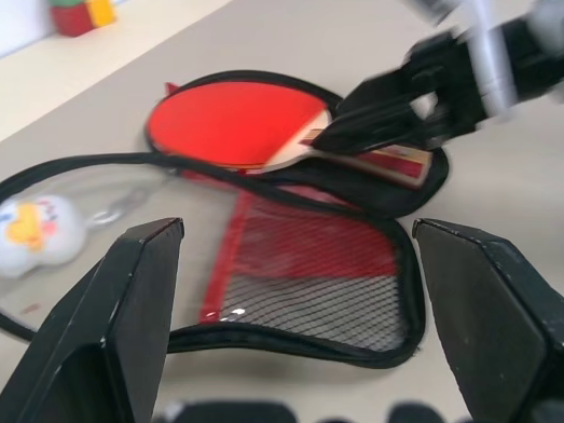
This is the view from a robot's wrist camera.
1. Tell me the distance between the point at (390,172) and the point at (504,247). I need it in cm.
24.3 cm
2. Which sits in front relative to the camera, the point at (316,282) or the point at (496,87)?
The point at (496,87)
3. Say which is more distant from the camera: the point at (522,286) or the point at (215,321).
The point at (215,321)
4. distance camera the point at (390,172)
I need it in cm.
31.5 cm
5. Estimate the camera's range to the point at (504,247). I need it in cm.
7.7 cm
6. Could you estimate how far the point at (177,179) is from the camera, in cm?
33.8 cm
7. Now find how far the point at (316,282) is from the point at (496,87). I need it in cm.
14.7 cm
